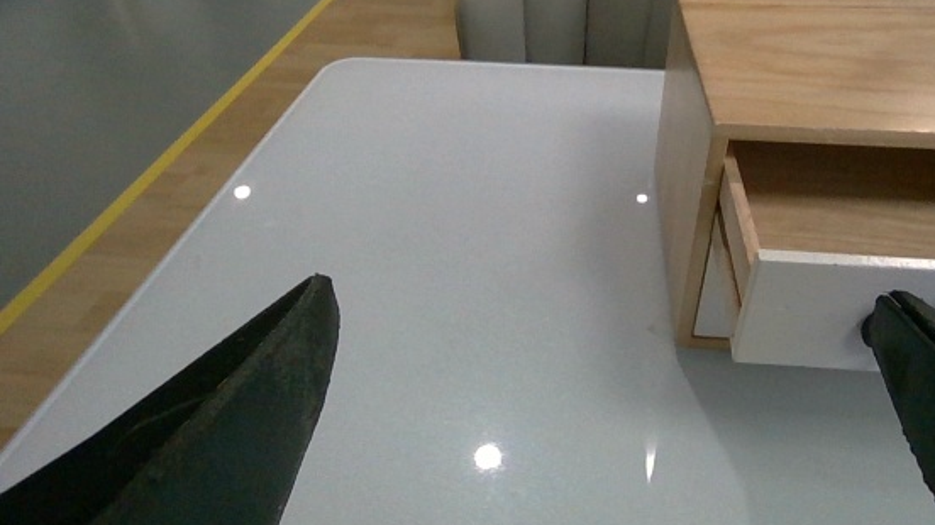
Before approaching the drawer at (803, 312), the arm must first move 13 centimetres to the right and 17 centimetres down.
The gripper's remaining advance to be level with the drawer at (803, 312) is 19 centimetres.
